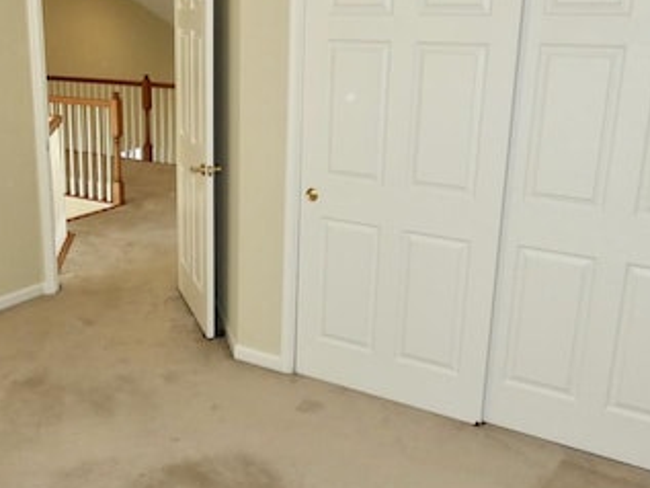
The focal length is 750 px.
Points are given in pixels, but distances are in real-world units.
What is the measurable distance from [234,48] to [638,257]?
1.88 m

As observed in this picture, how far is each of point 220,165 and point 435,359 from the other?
144cm

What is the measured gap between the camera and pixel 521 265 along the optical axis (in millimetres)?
3089

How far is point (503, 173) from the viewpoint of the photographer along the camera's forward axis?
3.01 meters

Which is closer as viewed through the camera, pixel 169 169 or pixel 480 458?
pixel 480 458

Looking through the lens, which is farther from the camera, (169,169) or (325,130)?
(169,169)

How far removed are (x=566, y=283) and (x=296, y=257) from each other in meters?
1.15

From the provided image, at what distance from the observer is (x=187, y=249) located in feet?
14.1

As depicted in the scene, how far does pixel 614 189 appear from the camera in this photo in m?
2.85

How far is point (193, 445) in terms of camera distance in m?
2.95

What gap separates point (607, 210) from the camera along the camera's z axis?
288 centimetres

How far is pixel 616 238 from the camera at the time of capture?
2.89m

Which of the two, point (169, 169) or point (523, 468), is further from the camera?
point (169, 169)

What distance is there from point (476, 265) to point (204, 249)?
1.43 meters

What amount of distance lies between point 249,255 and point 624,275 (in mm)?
1592

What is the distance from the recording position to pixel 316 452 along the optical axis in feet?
9.76

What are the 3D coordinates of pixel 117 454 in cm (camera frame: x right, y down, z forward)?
(-80, 81, 285)

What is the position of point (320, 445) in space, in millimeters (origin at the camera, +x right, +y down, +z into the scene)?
(-24, 799, 3017)

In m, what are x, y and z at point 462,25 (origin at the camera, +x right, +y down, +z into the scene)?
(0.51, -0.83, 2.94)

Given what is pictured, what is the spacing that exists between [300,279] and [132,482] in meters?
1.24

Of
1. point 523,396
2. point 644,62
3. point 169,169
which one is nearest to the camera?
point 644,62

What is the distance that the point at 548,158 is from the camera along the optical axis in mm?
2938

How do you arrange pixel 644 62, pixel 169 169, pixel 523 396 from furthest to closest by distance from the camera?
pixel 169 169, pixel 523 396, pixel 644 62
